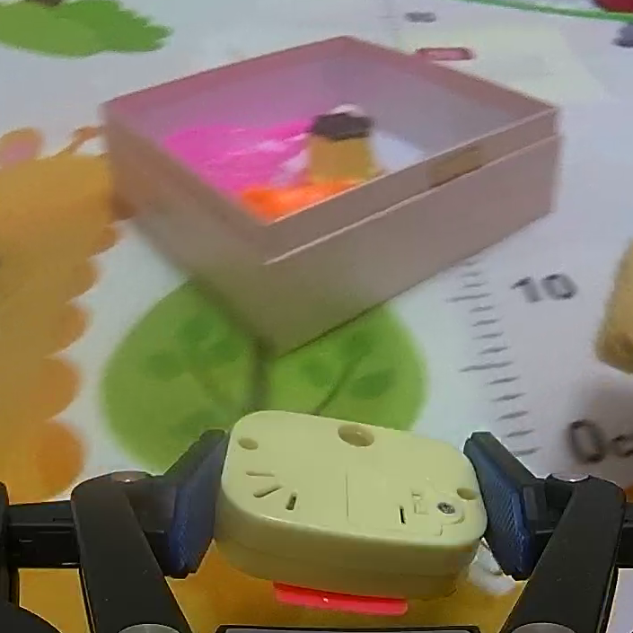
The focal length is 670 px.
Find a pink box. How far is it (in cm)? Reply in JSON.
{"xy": [295, 276], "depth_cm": 27.8}
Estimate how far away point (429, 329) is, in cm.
30.8
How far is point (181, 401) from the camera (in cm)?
27.2
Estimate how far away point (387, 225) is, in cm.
29.9
